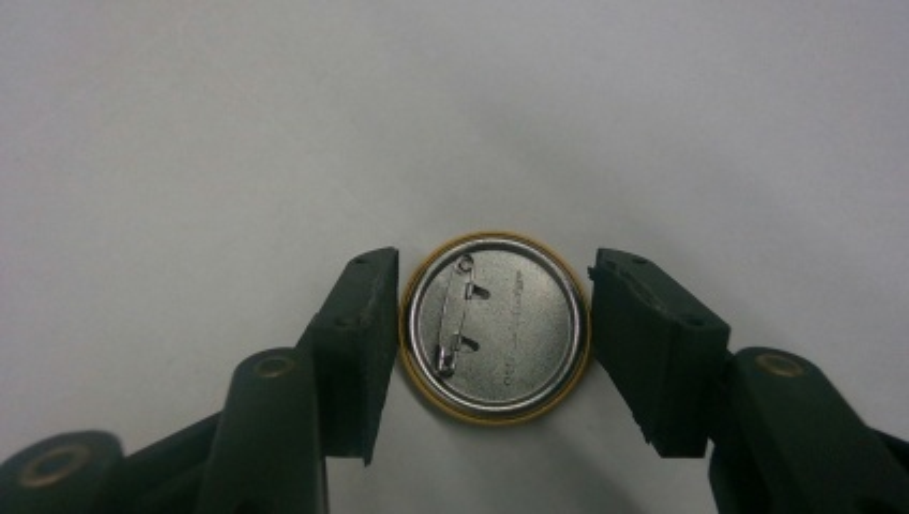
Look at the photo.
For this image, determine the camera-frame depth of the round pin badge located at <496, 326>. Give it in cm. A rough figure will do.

9 cm

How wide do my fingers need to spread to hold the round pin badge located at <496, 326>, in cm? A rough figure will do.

4 cm

